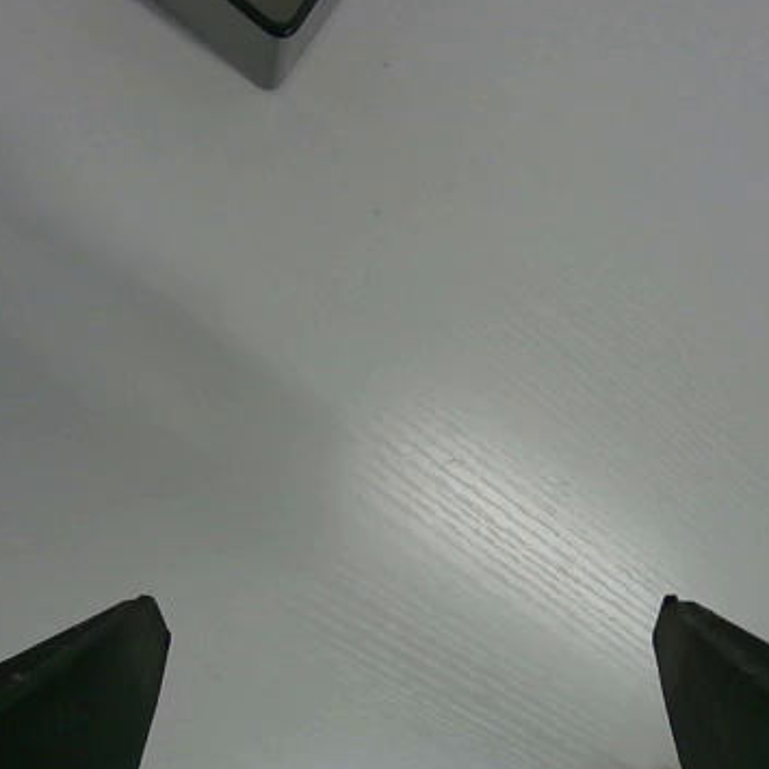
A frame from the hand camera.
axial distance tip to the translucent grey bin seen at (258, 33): 17 centimeters.
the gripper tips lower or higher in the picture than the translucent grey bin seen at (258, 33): Lower.
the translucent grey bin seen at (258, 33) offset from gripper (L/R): 4 centimeters to the left.
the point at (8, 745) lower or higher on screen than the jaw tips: Lower.
